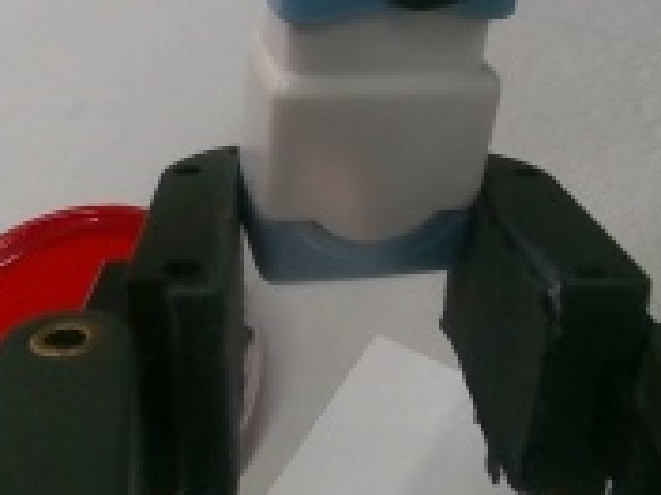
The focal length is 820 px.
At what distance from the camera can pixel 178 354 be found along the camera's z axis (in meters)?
0.079

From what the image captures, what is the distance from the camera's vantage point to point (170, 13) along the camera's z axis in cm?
25.8

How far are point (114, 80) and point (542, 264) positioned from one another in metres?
0.186

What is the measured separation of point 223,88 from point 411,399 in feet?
0.368

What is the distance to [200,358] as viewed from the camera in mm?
80

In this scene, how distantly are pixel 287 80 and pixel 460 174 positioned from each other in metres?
0.024

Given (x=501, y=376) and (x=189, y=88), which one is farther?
(x=189, y=88)

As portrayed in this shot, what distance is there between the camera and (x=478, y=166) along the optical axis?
0.325 ft

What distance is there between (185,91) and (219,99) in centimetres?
1.1

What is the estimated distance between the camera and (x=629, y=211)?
18.1cm

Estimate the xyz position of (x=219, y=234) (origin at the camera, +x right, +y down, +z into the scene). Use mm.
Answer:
(-12, -1, 90)

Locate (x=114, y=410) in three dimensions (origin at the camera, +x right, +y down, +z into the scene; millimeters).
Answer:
(-17, 13, 64)

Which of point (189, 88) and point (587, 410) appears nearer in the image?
point (587, 410)

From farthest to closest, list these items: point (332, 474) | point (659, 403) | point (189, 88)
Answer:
point (189, 88)
point (332, 474)
point (659, 403)

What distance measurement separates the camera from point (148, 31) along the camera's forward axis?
0.254m

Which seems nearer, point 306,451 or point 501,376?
point 501,376

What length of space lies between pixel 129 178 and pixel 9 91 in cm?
6.3

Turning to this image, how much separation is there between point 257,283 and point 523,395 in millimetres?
105

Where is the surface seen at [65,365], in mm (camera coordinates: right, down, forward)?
(-23, 10, 70)

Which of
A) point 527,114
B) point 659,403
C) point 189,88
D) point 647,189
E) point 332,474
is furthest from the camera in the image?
point 189,88

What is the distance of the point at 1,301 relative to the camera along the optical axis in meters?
0.176

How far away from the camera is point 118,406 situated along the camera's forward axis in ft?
0.213

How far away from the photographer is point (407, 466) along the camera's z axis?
5.97 inches
